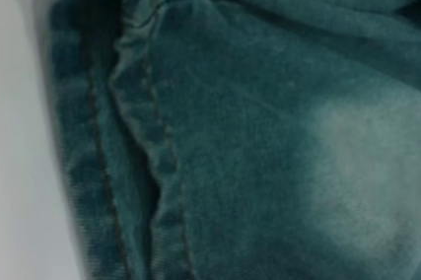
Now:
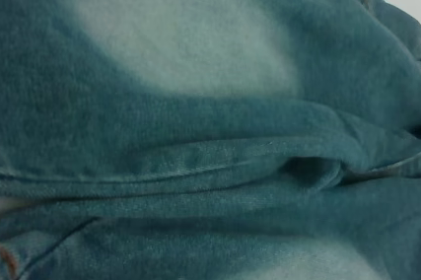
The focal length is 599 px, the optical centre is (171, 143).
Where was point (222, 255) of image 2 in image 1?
[332, 72]
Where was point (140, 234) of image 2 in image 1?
[265, 23]
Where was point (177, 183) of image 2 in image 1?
out of view
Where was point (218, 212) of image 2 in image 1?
[337, 27]
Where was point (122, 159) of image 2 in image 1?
out of view
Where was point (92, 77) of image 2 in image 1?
out of view
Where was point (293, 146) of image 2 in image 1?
out of view
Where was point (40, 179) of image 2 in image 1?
out of view
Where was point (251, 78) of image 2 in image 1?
out of view
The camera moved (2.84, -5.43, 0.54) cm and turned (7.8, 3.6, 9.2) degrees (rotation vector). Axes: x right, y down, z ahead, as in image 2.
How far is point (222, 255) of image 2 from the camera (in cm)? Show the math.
Match in image 1: (332, 72)
Lens distortion: small
Corrected for the turn = (332, 72) rotated by (-7.8, -3.6, -9.2) degrees = (284, 133)
Parallax in y = 133 − 255 = -122 px
Pixels from centre = 133 − 143 = -10 px
Depth = (focal length × move down − pixels from centre × move ahead) ÷ parallax = (599 × (-5.43) − (-10) × 0.54) ÷ (-122) = (-3252.57 − (-5.4)) ÷ (-122) = -3247.17 ÷ (-122) = 26.6 cm
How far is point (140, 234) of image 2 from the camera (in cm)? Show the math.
Match in image 1: (265, 23)
Lens distortion: small
Corrected for the turn = (265, 23) rotated by (-7.8, -3.6, -9.2) degrees = (212, 96)
Parallax in y = 96 − 234 = -138 px
Pixels from centre = 96 − 143 = -47 px
Depth = (focal length × move down − pixels from centre × move ahead) ÷ parallax = (599 × (-5.43) − (-47) × 0.54) ÷ (-138) = (-3252.57 − (-25.38)) ÷ (-138) = -3227.19 ÷ (-138) = 23.4 cm
